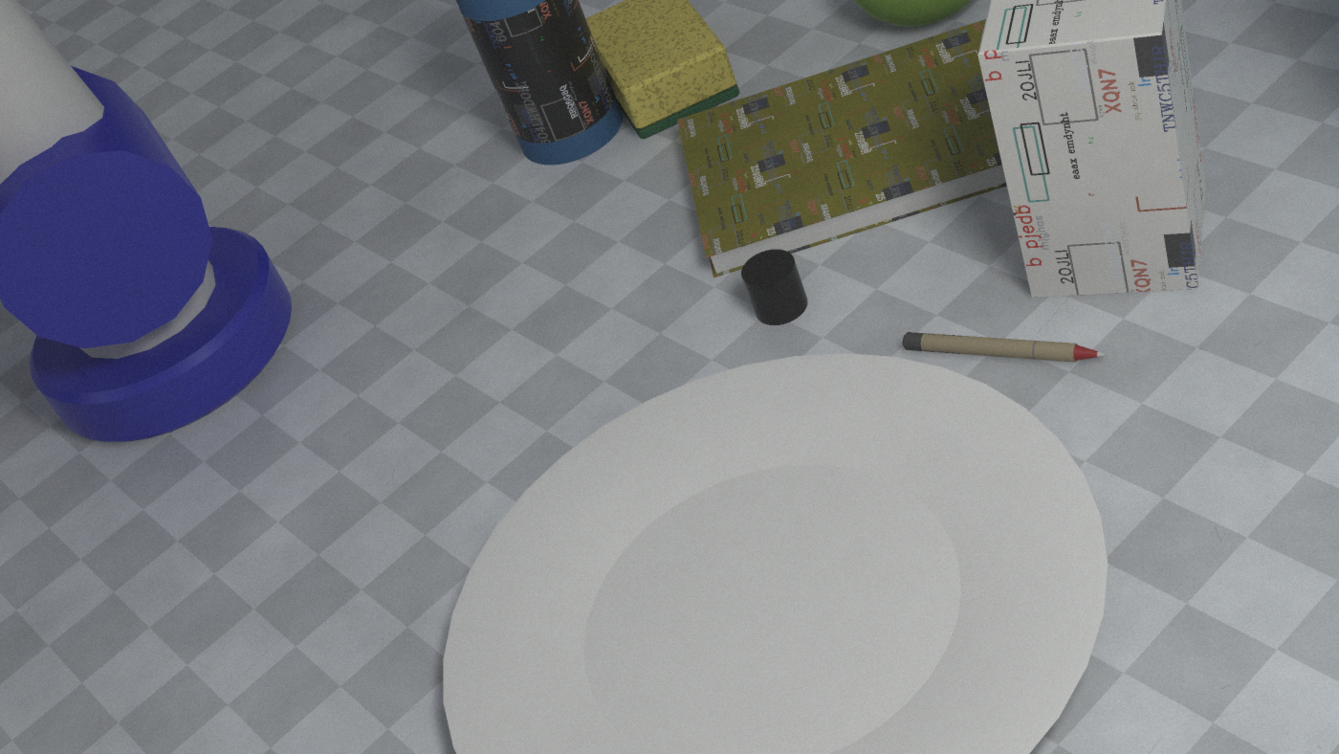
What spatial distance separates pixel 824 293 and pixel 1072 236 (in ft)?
0.41

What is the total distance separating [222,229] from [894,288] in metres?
0.37

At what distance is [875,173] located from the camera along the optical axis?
847 millimetres

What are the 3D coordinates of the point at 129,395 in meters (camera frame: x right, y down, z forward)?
(-0.265, 0.009, 0.870)

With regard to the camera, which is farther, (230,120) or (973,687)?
(230,120)

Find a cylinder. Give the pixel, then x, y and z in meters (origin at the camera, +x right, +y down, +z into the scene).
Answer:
(775, 287), at (0.047, -0.040, 0.795)

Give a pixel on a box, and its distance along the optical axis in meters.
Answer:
(1097, 142), 0.704 meters

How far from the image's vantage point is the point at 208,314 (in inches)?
35.21

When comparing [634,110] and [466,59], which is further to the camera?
[466,59]

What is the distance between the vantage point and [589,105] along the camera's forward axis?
3.101 feet

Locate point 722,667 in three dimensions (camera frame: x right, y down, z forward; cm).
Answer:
(2.0, 11.0, 67.0)

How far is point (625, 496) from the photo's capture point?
0.74m

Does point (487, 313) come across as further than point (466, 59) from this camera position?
No

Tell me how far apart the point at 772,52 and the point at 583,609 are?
39.2cm

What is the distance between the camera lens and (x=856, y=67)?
918 millimetres

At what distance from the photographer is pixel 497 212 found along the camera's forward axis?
3.103 feet

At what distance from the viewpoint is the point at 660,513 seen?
73.9 centimetres

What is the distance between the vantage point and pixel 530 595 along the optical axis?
718 millimetres

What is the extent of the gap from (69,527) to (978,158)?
18.54 inches
